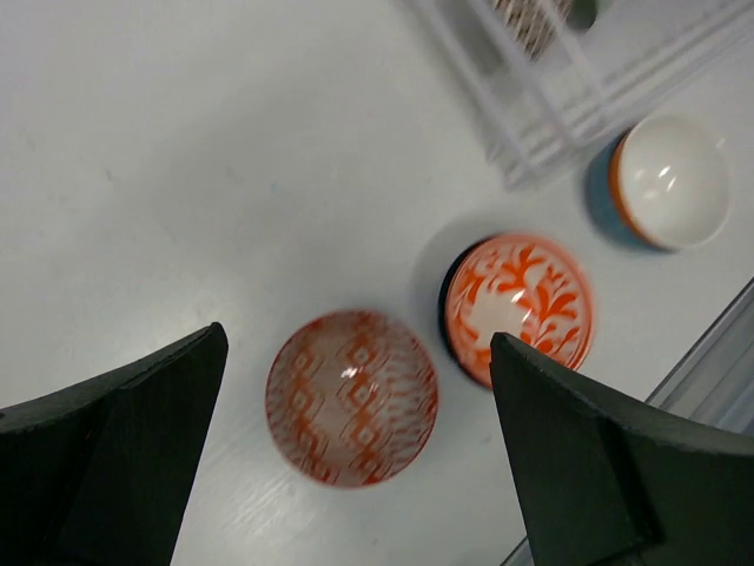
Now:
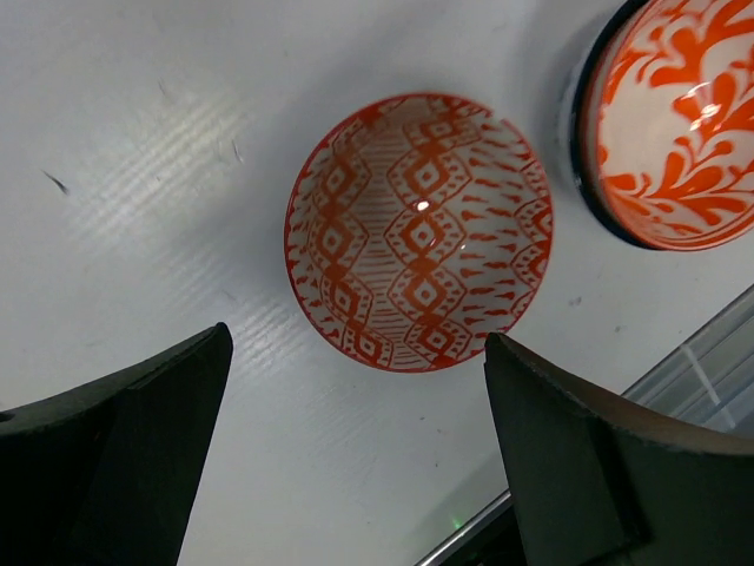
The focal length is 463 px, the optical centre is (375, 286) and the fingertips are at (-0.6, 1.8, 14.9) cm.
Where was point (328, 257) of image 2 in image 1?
[297, 412]
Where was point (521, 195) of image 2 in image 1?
[417, 364]
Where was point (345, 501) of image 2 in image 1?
out of view
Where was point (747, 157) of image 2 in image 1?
[565, 331]
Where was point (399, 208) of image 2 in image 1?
[345, 377]
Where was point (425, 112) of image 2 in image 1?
[352, 319]
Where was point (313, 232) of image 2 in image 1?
[287, 395]
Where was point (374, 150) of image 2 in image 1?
[324, 341]
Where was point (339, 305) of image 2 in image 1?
[304, 443]
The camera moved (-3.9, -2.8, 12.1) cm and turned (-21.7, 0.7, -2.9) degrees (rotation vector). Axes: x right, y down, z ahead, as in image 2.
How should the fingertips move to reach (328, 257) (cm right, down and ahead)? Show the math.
Match in image 1: (297, 412)
Lens distortion: small
Corrected for the turn = (297, 412) rotated by (21.7, -0.7, 2.9) degrees = (292, 229)
Disparity in x = 292 - 328 = -36 px
Pixels from centre = 292 - 375 = -83 px
Depth = (focal length * move right - pixels from centre * move ahead) / disparity = (463 * (-3.9) - (-83) * 12.1) / (-36) = (-1805.7 - (-1004.3)) / (-36) = -801.4 / (-36) = 22.3 cm
Right of the camera = (x - centre x) * depth / focal length = (328 - 375) * 22.3 / 463 = -2.3 cm
Down from the camera = (y - centre y) * depth / focal length = (257 - 286) * 22.3 / 463 = -1.4 cm
From the fingertips = (right, down, depth) - fingertips = (-2.3, -1.4, 22.3) - (-0.6, 1.8, 14.9) = (-1.7, -3.2, 7.4) cm
Is that point where the fingertips would close? no
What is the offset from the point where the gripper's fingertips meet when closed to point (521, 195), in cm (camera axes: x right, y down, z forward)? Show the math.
Match in image 1: (417, 364)
Lens distortion: small
Corrected for the turn = (417, 364) rotated by (21.7, -0.7, 2.9) degrees = (412, 188)
Disparity in x = 412 - 521 = -109 px
Pixels from centre = 412 - 375 = 37 px
Depth = (focal length * move right - pixels from centre * move ahead) / disparity = (463 * (-3.9) - 37 * 12.1) / (-109) = (-1805.7 - 447.7) / (-109) = -2253.4 / (-109) = 20.7 cm
Right of the camera = (x - centre x) * depth / focal length = (521 - 375) * 20.7 / 463 = 6.5 cm
Down from the camera = (y - centre y) * depth / focal length = (195 - 286) * 20.7 / 463 = -4.1 cm
From the fingertips = (right, down, depth) - fingertips = (6.5, -4.1, 20.7) - (-0.6, 1.8, 14.9) = (7.1, -5.9, 5.8) cm
Is that point where the fingertips would close? no
